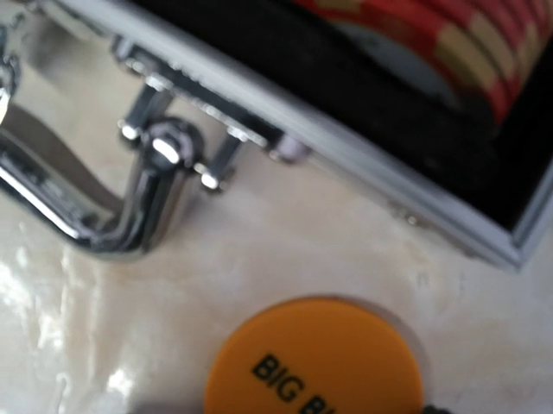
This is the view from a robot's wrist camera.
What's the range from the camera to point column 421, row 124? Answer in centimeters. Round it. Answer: roughly 6 centimetres
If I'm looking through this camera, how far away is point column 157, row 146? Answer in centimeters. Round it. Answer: roughly 7 centimetres
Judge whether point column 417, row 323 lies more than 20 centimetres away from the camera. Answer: no
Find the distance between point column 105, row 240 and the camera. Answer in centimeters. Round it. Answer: roughly 8 centimetres
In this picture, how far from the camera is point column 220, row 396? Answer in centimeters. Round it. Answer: roughly 9 centimetres
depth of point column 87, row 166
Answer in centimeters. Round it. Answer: roughly 9 centimetres
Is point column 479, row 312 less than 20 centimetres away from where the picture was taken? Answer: yes
